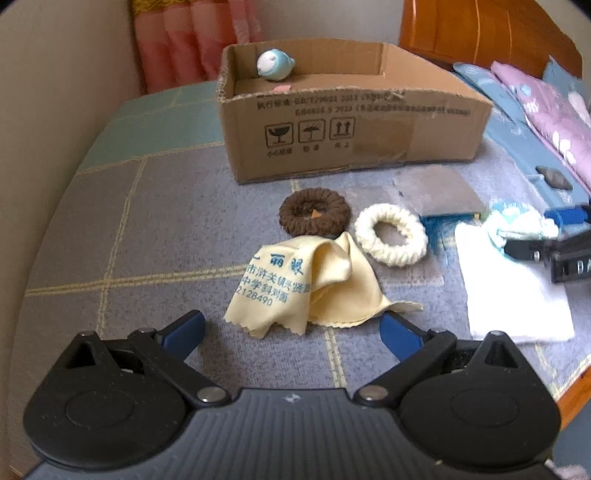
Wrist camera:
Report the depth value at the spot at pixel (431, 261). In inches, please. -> about 6.9 in
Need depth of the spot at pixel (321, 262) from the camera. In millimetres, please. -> about 135 mm
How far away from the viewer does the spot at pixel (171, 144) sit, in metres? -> about 0.265 m
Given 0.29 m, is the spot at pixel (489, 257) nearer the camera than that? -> yep
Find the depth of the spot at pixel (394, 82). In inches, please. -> about 14.0 in
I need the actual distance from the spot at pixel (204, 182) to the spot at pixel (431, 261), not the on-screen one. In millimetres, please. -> about 192 mm
